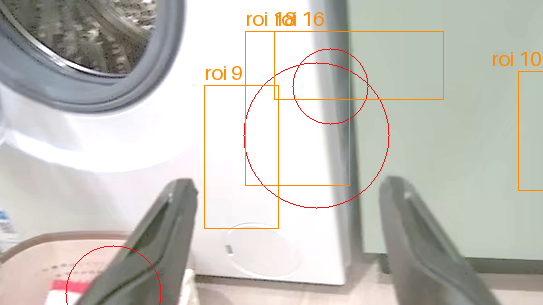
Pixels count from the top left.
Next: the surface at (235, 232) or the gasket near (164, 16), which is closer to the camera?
gasket near (164, 16)
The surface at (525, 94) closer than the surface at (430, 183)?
Yes
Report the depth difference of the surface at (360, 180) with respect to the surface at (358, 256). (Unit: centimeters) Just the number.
-18.6
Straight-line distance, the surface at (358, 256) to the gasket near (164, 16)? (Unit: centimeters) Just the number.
48.4
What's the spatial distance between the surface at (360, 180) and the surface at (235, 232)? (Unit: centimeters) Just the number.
20.0
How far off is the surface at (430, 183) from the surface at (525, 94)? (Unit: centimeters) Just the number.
14.8
